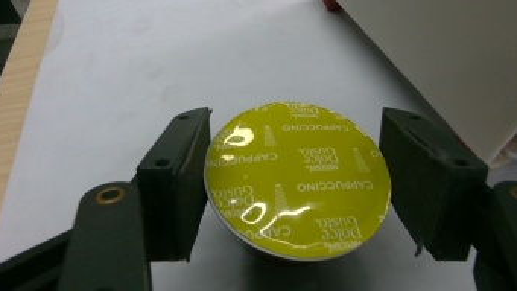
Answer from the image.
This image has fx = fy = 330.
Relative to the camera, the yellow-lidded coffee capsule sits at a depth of 84 mm.
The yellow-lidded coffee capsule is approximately 48 mm in width.
